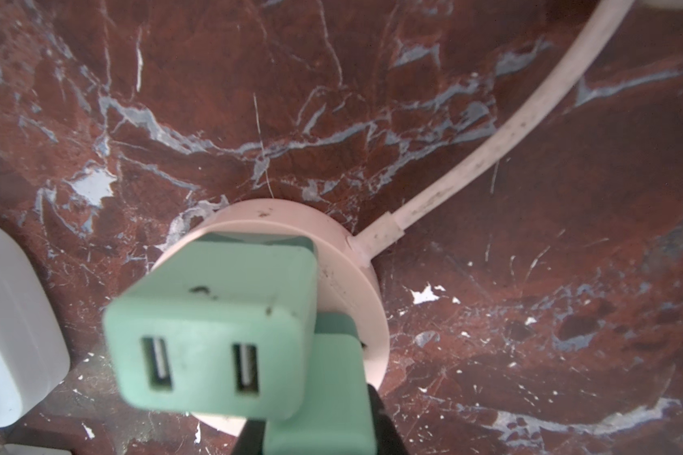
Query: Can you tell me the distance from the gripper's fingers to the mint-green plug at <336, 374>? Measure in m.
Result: Roughly 0.026 m.
